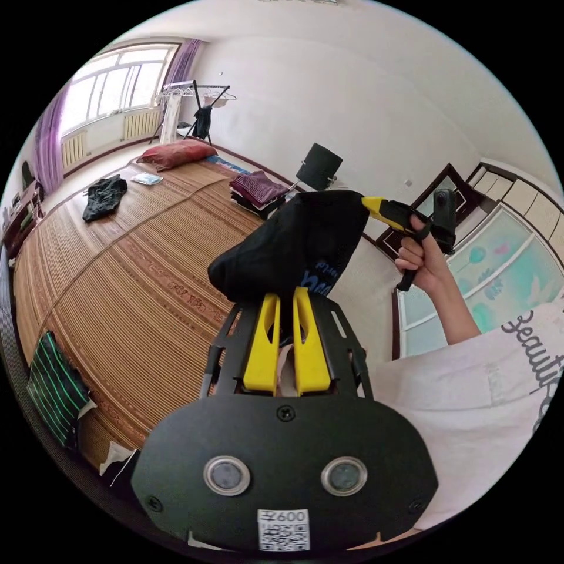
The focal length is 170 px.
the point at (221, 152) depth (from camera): 2.799 meters.
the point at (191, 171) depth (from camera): 1.149 meters.
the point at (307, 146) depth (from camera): 2.397 meters.
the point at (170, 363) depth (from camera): 0.537 meters.
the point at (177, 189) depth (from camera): 0.993 meters.
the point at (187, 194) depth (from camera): 1.006 meters.
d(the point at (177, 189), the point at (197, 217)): 0.389 meters.
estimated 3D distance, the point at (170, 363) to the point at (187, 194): 1.138 meters.
